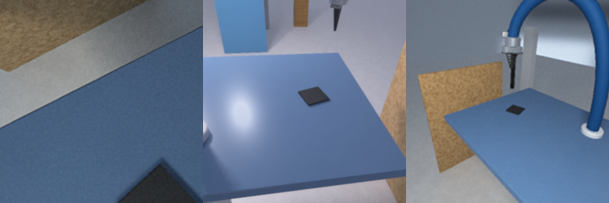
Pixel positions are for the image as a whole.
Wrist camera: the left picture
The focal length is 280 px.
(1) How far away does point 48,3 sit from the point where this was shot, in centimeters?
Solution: 82.6 centimeters
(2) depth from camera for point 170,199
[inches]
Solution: 13.3 inches
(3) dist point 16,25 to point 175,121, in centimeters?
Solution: 64.9 centimeters
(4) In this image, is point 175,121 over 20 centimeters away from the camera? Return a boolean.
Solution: true
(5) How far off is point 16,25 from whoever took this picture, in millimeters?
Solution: 857 millimeters
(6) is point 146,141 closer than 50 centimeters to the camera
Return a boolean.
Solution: true
